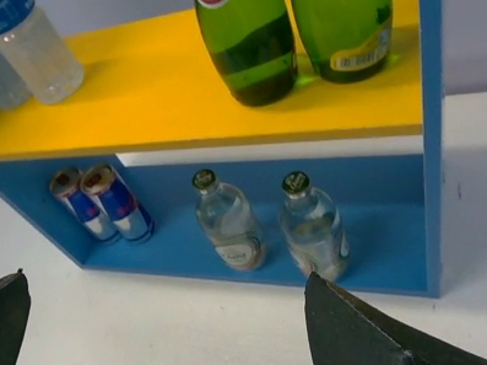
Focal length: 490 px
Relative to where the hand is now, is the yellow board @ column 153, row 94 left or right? That's left.
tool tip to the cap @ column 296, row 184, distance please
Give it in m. My estimate: 0.340 metres.
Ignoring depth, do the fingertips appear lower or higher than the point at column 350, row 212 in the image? The fingertips are lower in the image.
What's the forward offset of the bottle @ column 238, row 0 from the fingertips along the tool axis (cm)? 25.0 centimetres in the pointing direction.
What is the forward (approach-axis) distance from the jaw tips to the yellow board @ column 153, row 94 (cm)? Around 32.3 centimetres to go.
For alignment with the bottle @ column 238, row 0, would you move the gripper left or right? My answer: right.
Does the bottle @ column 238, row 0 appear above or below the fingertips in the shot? In the shot, the bottle @ column 238, row 0 is above the fingertips.
